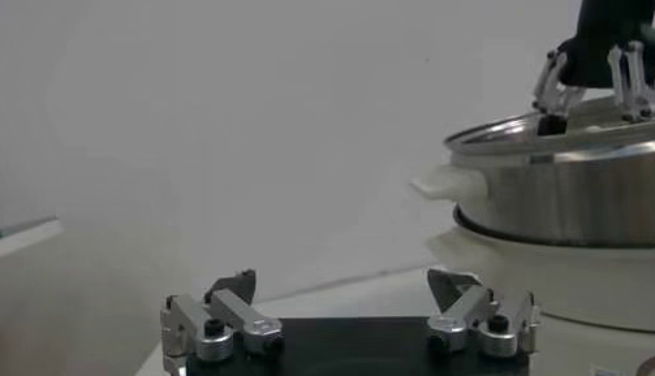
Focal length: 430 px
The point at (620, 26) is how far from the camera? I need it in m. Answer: 0.319 m
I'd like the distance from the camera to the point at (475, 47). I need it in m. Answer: 0.652 m
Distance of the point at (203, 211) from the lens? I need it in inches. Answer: 26.7 in
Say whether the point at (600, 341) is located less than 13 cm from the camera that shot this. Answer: no
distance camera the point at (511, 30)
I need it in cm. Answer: 64.9 cm
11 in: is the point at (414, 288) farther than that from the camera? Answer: yes
